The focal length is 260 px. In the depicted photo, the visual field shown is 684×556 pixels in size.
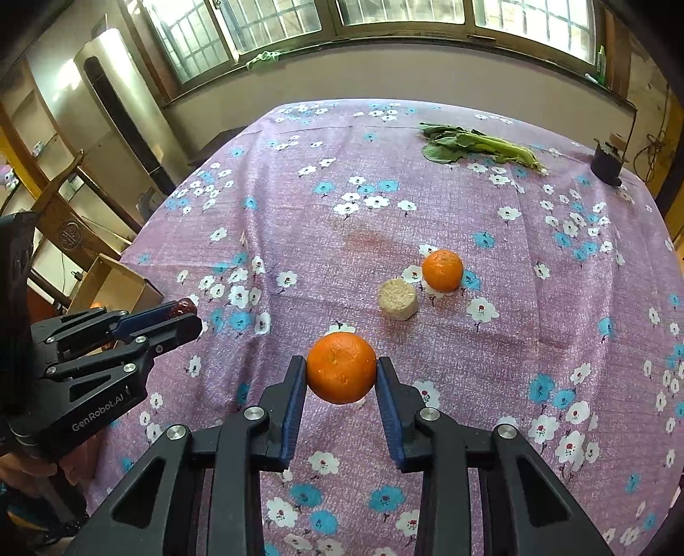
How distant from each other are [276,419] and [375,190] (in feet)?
0.91

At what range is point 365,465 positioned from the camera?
0.508ft

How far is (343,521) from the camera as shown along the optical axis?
5.23 inches

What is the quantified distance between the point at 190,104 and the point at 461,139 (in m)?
1.86

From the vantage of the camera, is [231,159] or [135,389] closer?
[135,389]

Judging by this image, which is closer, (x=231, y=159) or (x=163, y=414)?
(x=163, y=414)

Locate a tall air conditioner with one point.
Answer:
(120,107)

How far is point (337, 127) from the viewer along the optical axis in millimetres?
406

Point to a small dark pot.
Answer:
[607,163]

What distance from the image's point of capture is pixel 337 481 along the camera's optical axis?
15.2 centimetres

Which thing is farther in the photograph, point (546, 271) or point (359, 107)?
point (359, 107)

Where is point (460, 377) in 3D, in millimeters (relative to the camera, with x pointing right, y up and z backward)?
(90, -60, -171)

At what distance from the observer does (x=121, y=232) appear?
4.943ft

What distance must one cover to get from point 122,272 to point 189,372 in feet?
0.80

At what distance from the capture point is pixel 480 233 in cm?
22.8

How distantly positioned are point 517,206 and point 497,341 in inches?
6.56

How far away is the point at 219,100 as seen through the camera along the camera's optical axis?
3.850ft

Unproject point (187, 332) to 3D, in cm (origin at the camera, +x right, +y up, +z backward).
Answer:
(-10.0, -2.5, -15.3)

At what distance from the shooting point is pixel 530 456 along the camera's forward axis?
0.05 m

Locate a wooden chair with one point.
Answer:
(64, 223)

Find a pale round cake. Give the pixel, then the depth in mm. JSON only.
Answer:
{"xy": [398, 298], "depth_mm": 193}
